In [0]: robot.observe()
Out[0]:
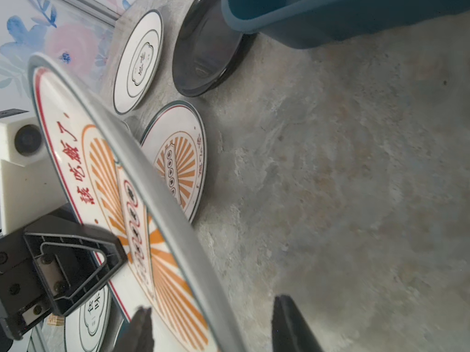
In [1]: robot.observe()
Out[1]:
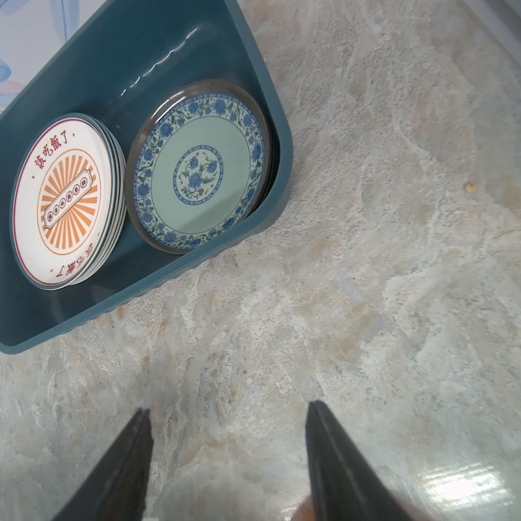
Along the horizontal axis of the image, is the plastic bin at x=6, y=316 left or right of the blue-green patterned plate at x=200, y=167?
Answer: left
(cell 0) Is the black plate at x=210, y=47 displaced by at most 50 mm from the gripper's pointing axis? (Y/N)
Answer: Y
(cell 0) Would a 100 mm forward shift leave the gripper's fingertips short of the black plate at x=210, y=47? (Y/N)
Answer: Y
